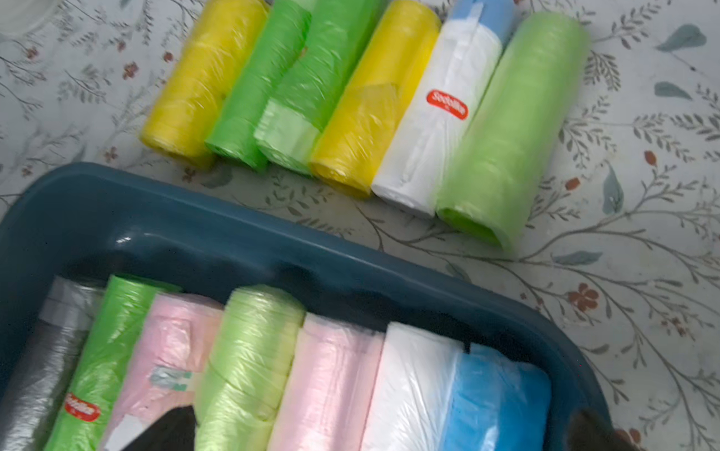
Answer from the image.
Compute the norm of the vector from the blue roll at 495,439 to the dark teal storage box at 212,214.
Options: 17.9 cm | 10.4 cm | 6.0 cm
17.9 cm

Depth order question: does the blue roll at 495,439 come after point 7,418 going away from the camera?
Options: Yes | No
No

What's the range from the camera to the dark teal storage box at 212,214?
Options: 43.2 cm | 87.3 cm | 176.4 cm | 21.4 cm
21.4 cm

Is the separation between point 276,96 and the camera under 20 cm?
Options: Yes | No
No

